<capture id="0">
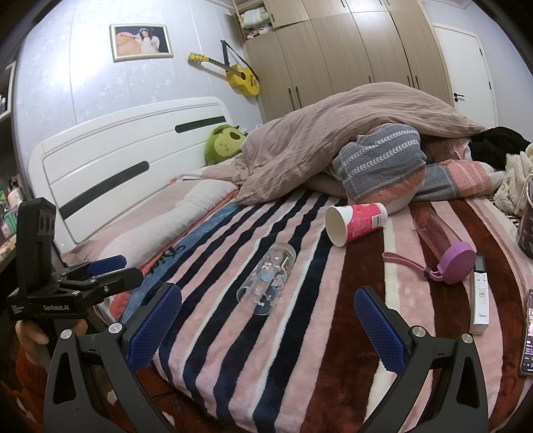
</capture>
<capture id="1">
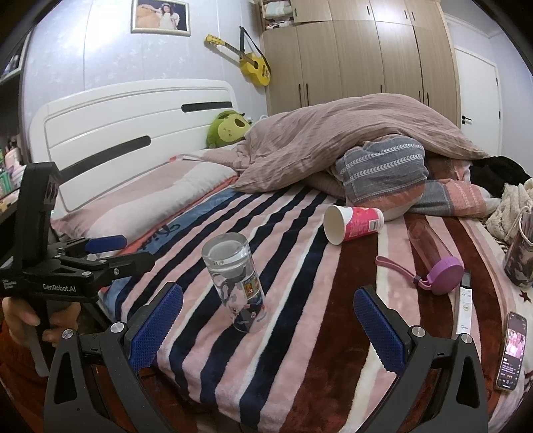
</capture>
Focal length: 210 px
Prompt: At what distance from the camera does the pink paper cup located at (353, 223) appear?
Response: about 37.8 centimeters

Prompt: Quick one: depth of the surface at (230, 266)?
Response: about 22.3 centimeters

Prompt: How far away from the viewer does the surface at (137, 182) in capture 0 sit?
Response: about 86.7 centimeters

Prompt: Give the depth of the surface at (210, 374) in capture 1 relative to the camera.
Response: about 22.6 centimeters

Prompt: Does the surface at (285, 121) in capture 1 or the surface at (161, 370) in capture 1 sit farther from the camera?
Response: the surface at (285, 121) in capture 1

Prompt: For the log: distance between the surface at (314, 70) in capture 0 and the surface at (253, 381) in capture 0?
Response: about 232.0 centimeters

